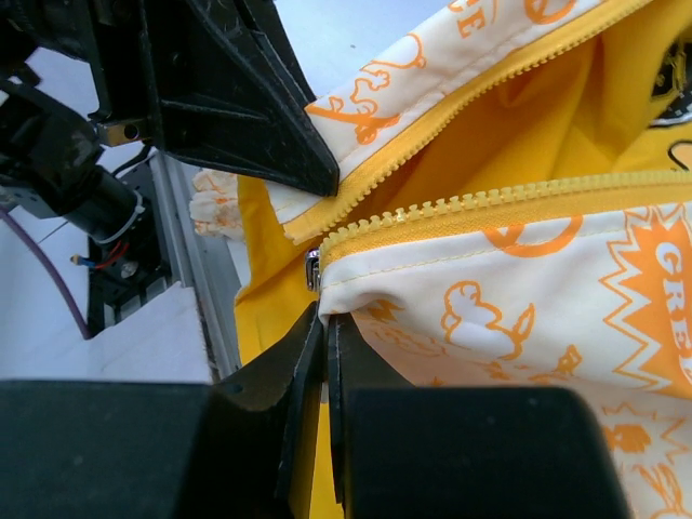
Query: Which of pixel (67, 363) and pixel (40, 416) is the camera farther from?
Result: pixel (67, 363)
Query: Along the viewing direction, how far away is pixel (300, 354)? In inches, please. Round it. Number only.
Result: 4
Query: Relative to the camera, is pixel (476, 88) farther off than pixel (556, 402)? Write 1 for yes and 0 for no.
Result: 1
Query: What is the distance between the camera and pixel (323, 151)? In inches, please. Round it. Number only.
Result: 6
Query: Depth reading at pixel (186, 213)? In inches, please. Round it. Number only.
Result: 17
